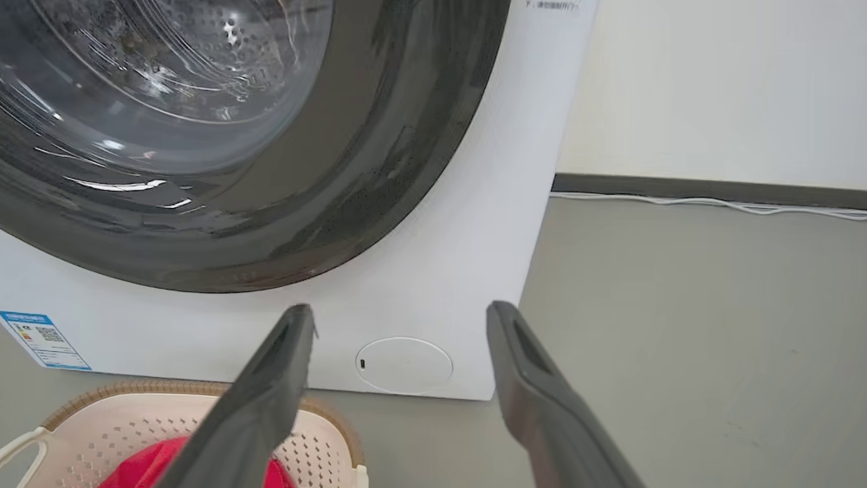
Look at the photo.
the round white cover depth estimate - 48.9 cm
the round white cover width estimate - 11.1 cm
